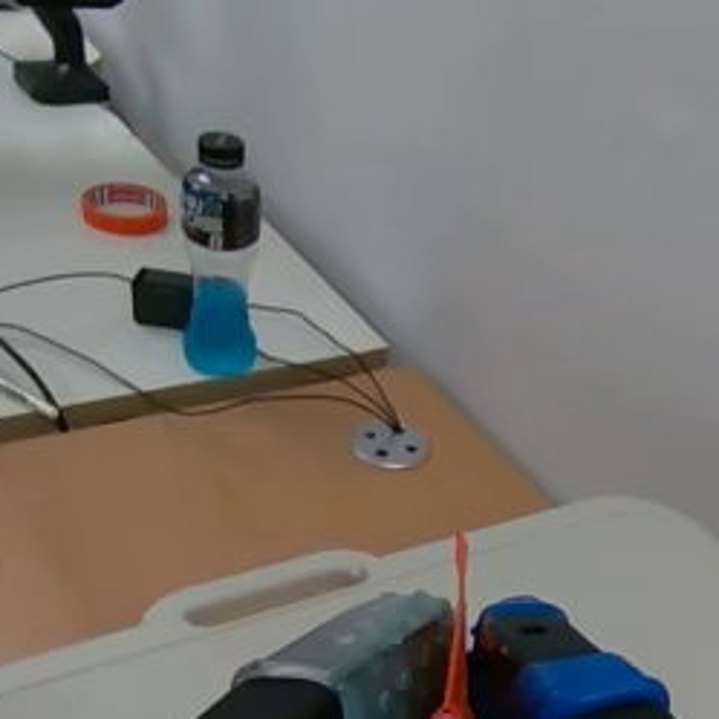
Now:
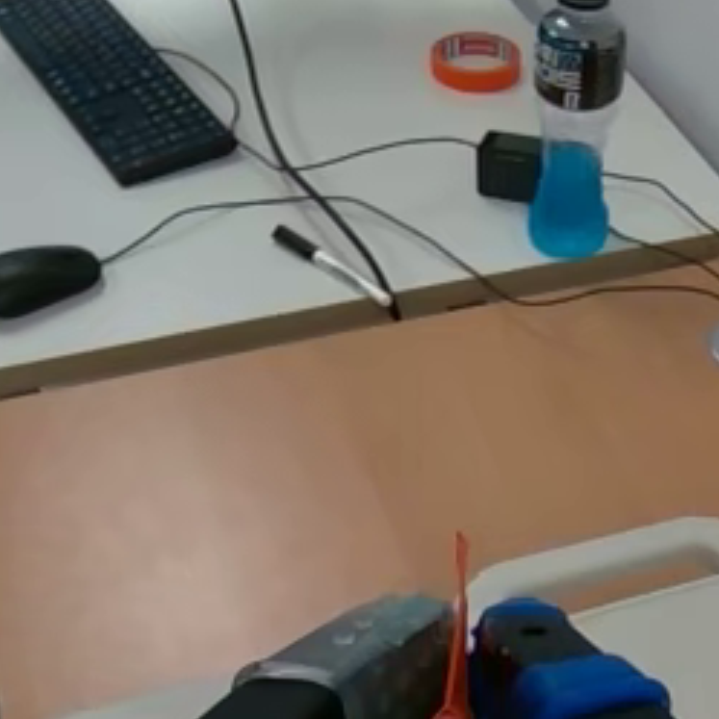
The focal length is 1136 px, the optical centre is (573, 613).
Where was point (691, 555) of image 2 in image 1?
[330, 577]
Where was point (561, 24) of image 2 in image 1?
[203, 179]
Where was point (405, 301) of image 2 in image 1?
[72, 414]
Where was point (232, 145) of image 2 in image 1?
out of view
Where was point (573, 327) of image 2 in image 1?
[229, 432]
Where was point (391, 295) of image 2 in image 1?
[58, 409]
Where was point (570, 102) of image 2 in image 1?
[215, 243]
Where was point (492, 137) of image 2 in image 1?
[144, 272]
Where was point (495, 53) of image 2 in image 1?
[142, 201]
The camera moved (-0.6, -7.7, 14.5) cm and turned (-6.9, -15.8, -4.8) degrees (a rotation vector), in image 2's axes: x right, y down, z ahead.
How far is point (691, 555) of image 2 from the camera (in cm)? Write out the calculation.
In image 1: (330, 577)
Lens distortion: small
Corrected for the turn = (330, 577) rotated by (6.9, 15.8, 4.8) degrees = (656, 433)
Parallax in y = 433 - 555 = -122 px
Pixels from centre = 433 - 613 = -180 px
Depth = (focal length * move down - pixels from centre * move ahead) / parallax = (1136 * (-7.7) - (-180) * 14.5) / (-122) = (-8747.2 - (-2610)) / (-122) = -6137.2 / (-122) = 50.3 cm
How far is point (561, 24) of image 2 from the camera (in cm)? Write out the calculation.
In image 1: (203, 179)
Lens distortion: too large to triangulate
Depth: about 81.8 cm
